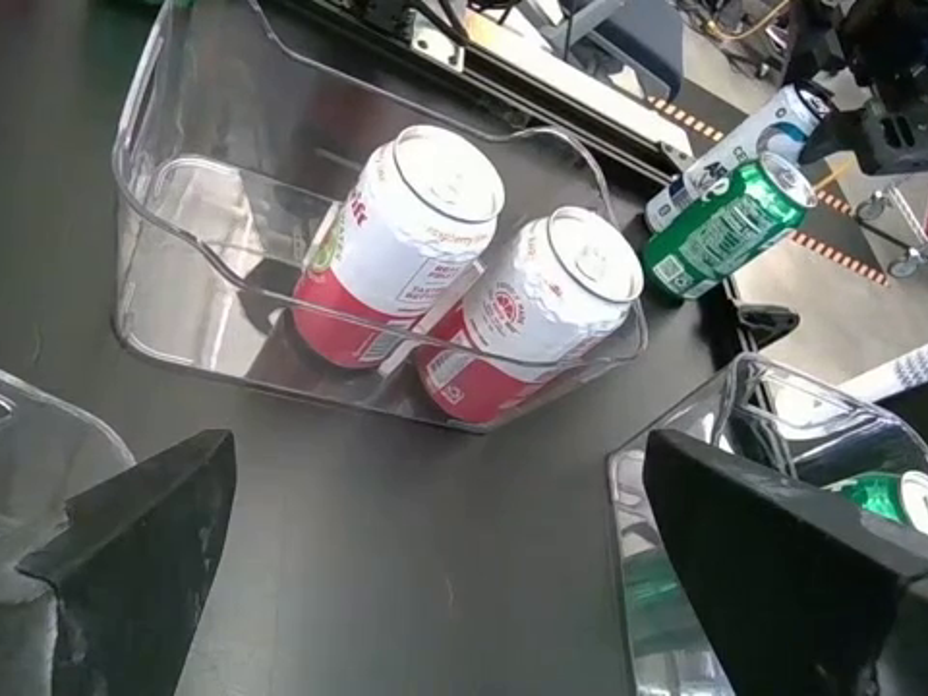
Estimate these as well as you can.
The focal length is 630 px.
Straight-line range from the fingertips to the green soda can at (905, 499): 310 millimeters.
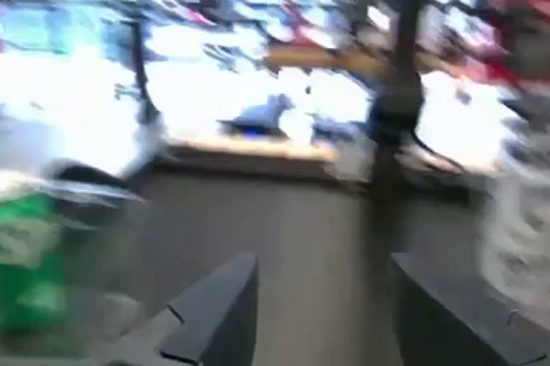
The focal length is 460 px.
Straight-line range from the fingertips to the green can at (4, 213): 316 millimeters.
